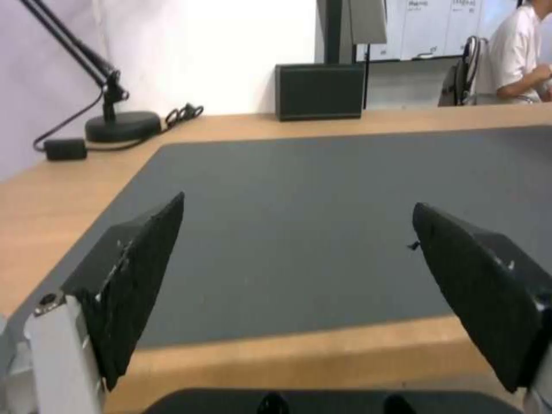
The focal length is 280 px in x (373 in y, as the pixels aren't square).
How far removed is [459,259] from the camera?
3.68 inches

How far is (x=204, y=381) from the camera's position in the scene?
163mm

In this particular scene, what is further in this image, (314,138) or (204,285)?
(314,138)

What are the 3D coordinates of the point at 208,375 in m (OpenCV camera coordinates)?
(-0.039, 0.074, 0.163)

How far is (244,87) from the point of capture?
75.9 cm

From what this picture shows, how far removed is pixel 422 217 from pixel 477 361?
0.12 meters

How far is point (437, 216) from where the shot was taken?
0.10m

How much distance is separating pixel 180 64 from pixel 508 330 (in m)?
0.79

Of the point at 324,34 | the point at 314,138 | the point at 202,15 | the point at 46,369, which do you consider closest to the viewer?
the point at 46,369

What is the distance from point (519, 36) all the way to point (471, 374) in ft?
7.32

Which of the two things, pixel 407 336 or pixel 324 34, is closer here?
pixel 407 336

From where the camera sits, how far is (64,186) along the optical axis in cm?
37.7

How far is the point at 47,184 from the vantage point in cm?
38.6

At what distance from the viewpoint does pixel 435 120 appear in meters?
0.66

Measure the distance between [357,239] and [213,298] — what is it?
5.42 inches

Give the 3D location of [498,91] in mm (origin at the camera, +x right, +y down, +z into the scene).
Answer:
(1437, -566, 1766)

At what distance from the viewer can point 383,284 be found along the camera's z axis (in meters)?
0.21

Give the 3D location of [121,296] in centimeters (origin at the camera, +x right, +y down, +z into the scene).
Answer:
(-4.5, 1.9, 8.0)

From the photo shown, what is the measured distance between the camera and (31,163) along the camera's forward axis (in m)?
0.73

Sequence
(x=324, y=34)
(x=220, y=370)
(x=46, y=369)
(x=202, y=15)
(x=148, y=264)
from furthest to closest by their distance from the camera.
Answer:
(x=324, y=34)
(x=202, y=15)
(x=220, y=370)
(x=148, y=264)
(x=46, y=369)

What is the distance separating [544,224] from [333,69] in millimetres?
462

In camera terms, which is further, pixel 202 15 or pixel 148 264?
pixel 202 15

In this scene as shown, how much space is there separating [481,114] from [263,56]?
1.909ft
